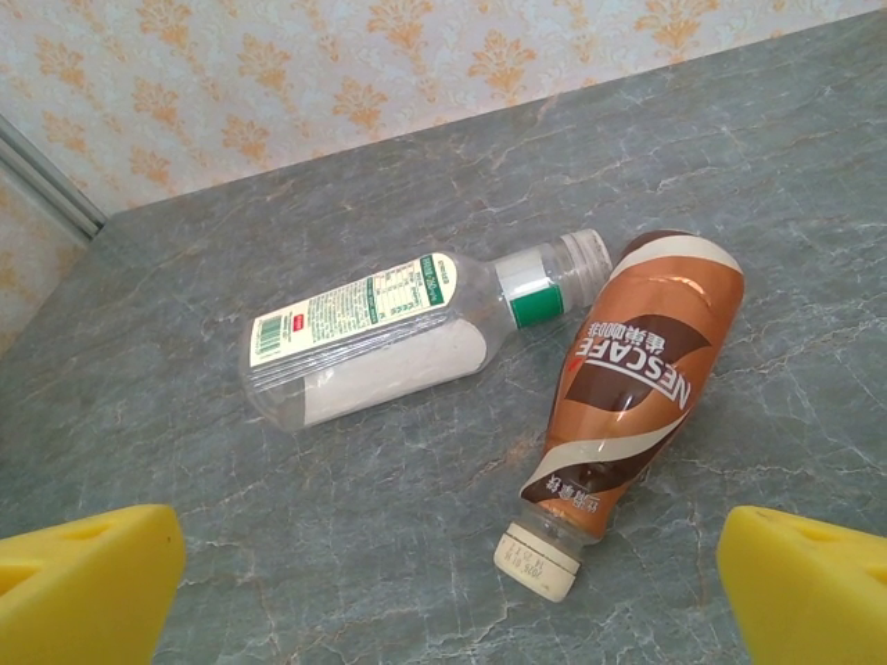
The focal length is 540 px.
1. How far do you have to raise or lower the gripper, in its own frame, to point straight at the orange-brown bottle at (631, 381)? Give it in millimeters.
down: 40 mm
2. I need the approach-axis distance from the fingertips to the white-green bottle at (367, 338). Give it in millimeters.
176 mm
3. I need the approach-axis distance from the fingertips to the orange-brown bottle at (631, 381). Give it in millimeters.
114 mm
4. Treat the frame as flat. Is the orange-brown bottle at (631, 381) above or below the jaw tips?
above
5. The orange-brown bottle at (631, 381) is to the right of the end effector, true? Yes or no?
yes
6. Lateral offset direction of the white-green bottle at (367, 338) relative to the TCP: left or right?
left
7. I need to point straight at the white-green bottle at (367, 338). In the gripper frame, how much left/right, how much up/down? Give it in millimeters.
left: 42 mm; down: 53 mm
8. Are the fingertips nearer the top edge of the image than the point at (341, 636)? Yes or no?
yes
